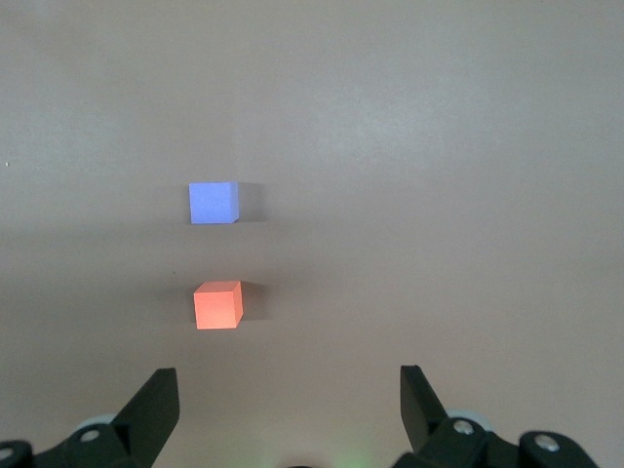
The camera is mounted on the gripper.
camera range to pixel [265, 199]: 613 mm
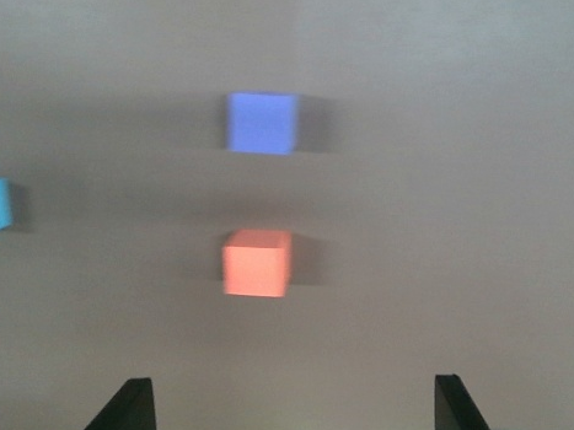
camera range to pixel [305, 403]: 665 mm
